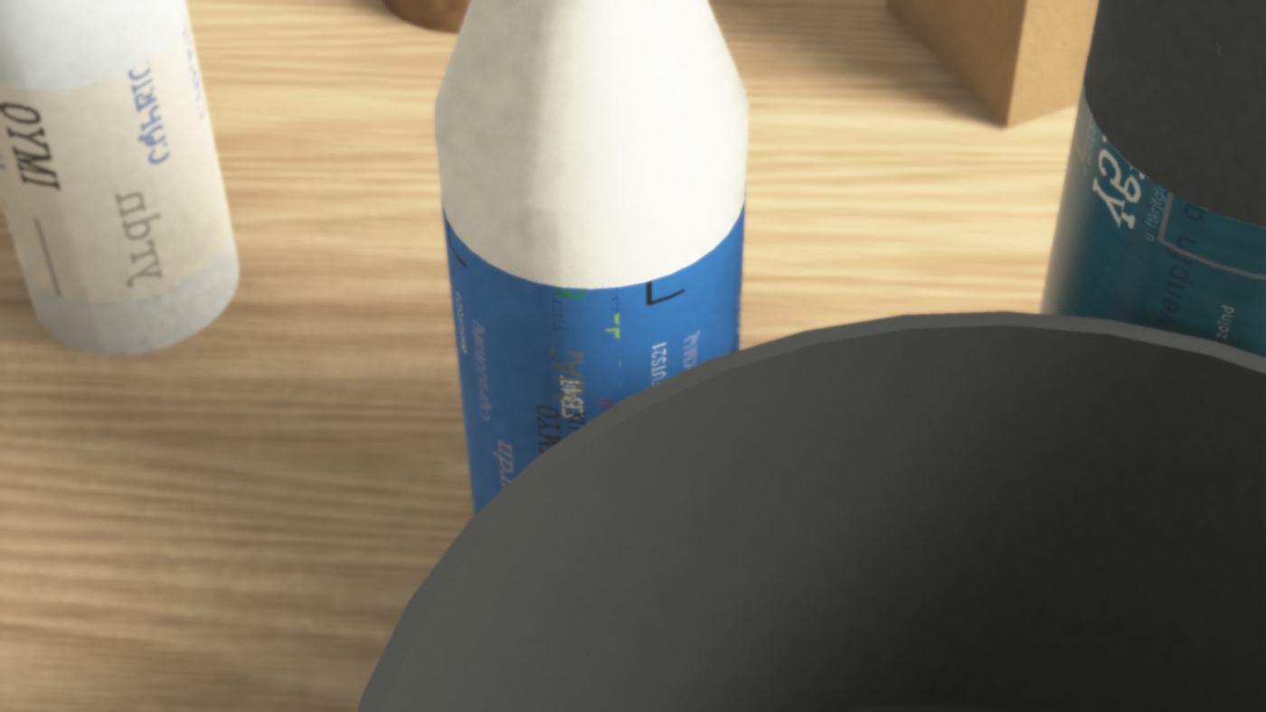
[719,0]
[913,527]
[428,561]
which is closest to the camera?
[913,527]

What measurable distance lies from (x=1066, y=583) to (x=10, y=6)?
8.27 inches

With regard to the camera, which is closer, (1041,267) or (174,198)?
(174,198)

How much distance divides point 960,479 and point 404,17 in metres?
0.240

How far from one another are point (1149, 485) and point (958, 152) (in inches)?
6.77

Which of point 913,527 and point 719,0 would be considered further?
point 719,0

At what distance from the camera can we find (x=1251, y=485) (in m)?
0.295

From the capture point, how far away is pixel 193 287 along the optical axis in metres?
0.416

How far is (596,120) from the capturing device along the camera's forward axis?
0.928 ft

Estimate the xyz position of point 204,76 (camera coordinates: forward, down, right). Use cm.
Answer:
(48.5, -6.8, -10.4)

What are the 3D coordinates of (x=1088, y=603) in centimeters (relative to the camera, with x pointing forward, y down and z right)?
(32.6, 4.0, 7.4)

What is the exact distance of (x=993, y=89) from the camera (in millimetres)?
466

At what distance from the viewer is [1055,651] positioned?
0.336 metres

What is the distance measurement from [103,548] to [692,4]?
0.559 feet

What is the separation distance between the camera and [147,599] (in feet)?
1.228

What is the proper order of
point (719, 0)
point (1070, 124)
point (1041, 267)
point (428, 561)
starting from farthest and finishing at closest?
point (719, 0), point (1070, 124), point (1041, 267), point (428, 561)

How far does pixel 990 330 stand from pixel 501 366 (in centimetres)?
7.9

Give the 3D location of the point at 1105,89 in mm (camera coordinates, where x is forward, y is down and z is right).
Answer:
(283, -38, 67)

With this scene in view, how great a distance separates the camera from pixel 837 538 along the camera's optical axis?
1.040 feet

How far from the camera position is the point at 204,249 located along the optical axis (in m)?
0.414

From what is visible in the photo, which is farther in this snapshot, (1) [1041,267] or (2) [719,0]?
(2) [719,0]

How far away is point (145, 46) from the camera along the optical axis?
37.3 cm

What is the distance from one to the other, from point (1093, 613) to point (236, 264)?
0.664 feet
